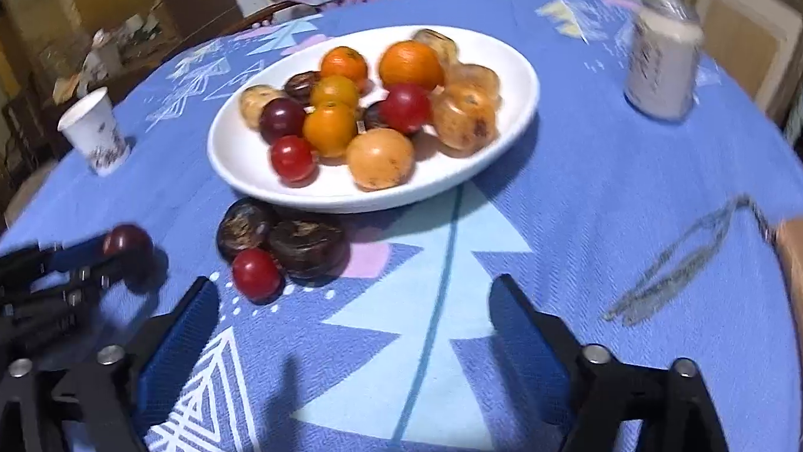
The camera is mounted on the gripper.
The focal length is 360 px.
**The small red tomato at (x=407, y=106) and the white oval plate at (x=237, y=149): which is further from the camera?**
the white oval plate

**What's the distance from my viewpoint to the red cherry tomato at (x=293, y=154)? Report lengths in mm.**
227 millimeters

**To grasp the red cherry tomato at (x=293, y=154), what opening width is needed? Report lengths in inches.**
1.1 inches

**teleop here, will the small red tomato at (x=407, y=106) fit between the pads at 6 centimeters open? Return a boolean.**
true

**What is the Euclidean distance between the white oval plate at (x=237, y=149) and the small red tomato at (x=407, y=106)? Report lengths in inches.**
5.4 inches

